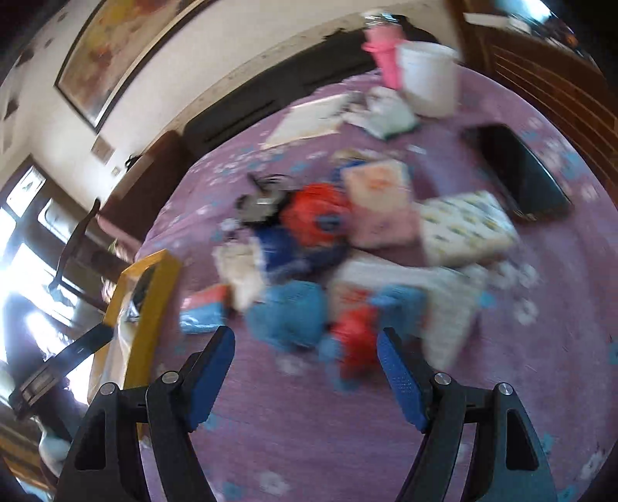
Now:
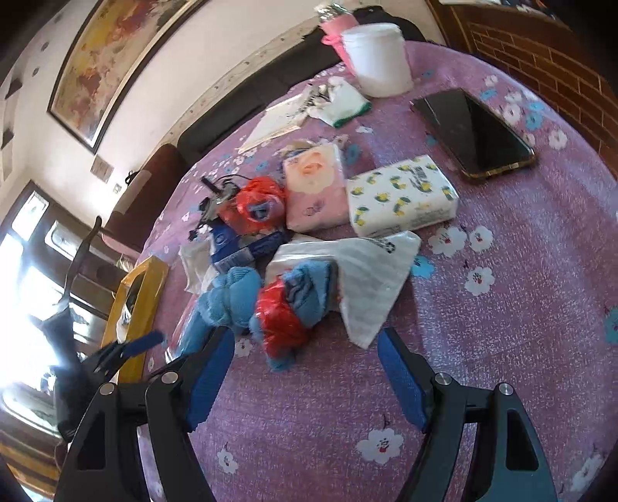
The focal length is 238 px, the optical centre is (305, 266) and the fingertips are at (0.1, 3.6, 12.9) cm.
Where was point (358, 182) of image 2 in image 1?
[429, 209]
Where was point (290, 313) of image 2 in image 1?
[373, 338]
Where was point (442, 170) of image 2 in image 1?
[501, 209]
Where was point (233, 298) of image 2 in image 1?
[298, 315]
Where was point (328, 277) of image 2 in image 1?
[418, 305]
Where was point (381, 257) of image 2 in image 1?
[460, 288]
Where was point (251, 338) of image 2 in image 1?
[309, 357]
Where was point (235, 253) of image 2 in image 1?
[290, 263]
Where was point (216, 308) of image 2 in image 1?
[276, 325]
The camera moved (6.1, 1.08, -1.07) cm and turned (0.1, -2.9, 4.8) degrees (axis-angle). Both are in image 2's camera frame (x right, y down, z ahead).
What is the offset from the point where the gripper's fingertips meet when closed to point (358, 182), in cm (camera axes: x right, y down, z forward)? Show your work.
Match in image 1: (429, 209)
Lens distortion: too large to triangulate
Estimated depth ~ 16.8 cm
Right of the camera ~ 4.0 cm
Down from the camera ~ -6.3 cm
Offset = (right, down, depth) - fingertips = (4.0, -6.3, 16.8) - (0.1, 3.6, 12.9) = (3.9, -9.9, 3.9) cm
Between the fingers? no
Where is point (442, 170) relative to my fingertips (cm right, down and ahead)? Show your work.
Match in image 1: (501, 209)
Lens distortion: too large to triangulate
Estimated depth ~ 16.2 cm
Right of the camera ~ 11.4 cm
Down from the camera ~ -8.0 cm
Offset = (right, down, depth) - fingertips = (11.4, -8.0, 16.2) - (0.1, 3.6, 12.9) = (11.3, -11.6, 3.3) cm
Between the fingers? no
